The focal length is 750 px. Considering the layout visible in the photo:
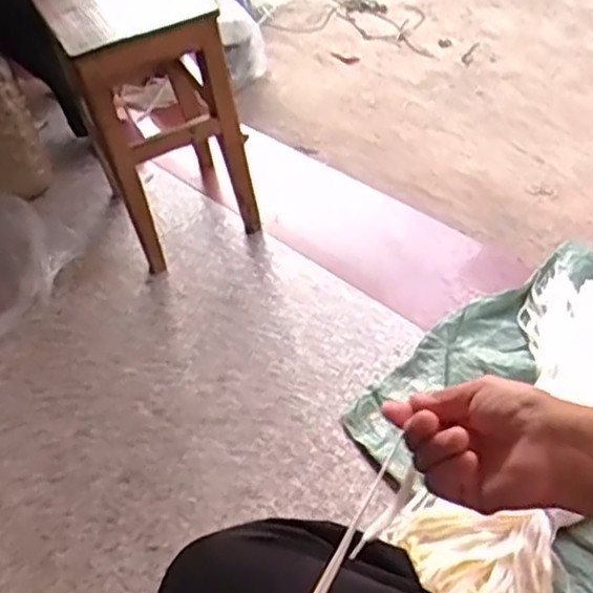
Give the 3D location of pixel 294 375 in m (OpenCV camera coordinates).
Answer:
(-0.003, 0.119, 1.144)

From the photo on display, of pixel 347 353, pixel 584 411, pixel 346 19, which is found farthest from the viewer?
pixel 346 19

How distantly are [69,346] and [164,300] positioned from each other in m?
0.175

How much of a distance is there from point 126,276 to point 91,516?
1.658 ft

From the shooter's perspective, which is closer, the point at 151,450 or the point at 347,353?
the point at 151,450

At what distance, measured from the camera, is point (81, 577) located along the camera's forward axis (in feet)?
3.071

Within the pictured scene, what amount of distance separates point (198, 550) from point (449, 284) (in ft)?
2.945

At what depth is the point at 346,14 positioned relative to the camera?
238.8 cm

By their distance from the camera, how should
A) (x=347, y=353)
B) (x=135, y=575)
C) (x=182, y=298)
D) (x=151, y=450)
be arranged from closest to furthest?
(x=135, y=575)
(x=151, y=450)
(x=347, y=353)
(x=182, y=298)

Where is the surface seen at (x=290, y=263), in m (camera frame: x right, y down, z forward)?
(-0.011, -0.059, 1.346)

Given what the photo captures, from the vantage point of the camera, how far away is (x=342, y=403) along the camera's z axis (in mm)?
1084

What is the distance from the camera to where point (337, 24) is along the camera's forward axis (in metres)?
2.364

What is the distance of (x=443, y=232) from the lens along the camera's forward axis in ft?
4.458

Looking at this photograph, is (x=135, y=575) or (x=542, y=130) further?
(x=542, y=130)

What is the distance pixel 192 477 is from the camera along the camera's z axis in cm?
102.5

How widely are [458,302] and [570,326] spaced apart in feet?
0.627

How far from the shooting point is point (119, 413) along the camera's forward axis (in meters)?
1.129

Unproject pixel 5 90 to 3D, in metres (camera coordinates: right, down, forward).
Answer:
(-0.563, -0.399, 1.453)

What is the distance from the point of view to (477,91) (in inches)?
77.55

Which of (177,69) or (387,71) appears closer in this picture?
(177,69)

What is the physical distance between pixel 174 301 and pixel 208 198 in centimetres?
31.4

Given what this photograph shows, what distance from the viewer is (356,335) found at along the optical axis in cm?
119.6

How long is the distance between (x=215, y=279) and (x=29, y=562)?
55.6 cm
